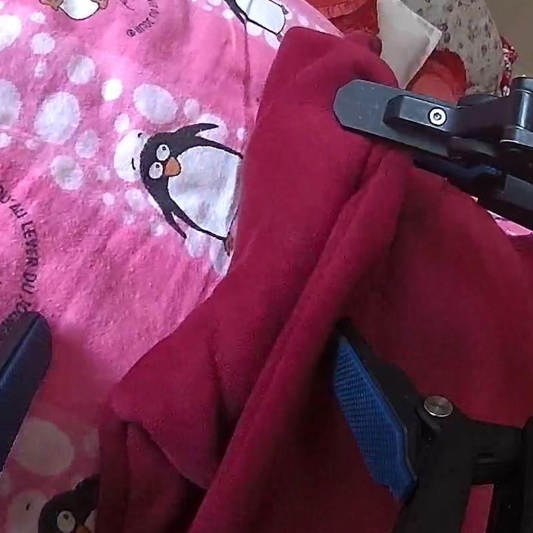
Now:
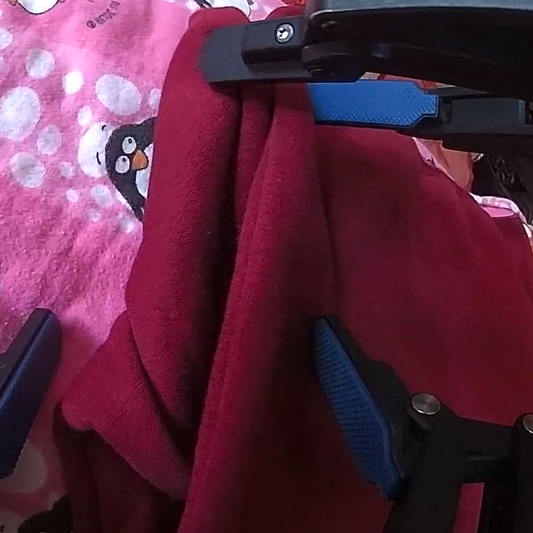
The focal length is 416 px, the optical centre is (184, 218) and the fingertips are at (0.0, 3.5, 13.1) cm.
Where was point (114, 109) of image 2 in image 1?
[151, 117]
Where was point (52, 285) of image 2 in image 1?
[86, 279]
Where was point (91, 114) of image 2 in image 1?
[129, 122]
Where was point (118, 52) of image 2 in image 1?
[156, 61]
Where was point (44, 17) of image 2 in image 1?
[86, 24]
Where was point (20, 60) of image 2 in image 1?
[62, 66]
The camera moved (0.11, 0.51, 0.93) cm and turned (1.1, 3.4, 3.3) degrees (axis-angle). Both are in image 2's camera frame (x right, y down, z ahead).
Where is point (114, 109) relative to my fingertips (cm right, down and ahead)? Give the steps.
Match in image 1: (151, 117)
Lens distortion: small
With the camera's turn undone = (151, 117) rotated by (-1.1, -3.4, -3.3) degrees = (121, 128)
Parallax in y = 128 − 109 = 19 px
Pixels from centre = 128 − 218 = -90 px
Depth = (focal length × move down − pixels from centre × move ahead) ÷ parallax = (416 × 0.51 − (-90) × 0.93) ÷ 19 = (212.16 − (-83.7)) ÷ 19 = 295.86 ÷ 19 = 15.6 cm
Right of the camera = (x − centre x) × depth ÷ focal length = (114 − 184) × 15.6 ÷ 416 = -2.6 cm
Down from the camera = (y − centre y) × depth ÷ focal length = (109 − 218) × 15.6 ÷ 416 = -4.1 cm
From the fingertips = (right, down, depth) − fingertips = (-2.6, -4.1, 15.6) − (0.0, 3.5, 13.1) = (-2.6, -7.6, 2.5) cm
Would the fingertips close on that exact spot? no
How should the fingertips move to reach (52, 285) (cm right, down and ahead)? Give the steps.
Match in image 1: (86, 279)
Lens distortion: too large to triangulate
Depth by eye ≈ 12.0 cm
Right of the camera ≈ -4.0 cm
Down from the camera ≈ 2.0 cm
From the fingertips = (right, down, depth) − fingertips = (-4.0, 2.0, 12.0) − (0.0, 3.5, 13.1) = (-4.0, -1.5, -1.1) cm
Would the fingertips close on that exact spot? maybe
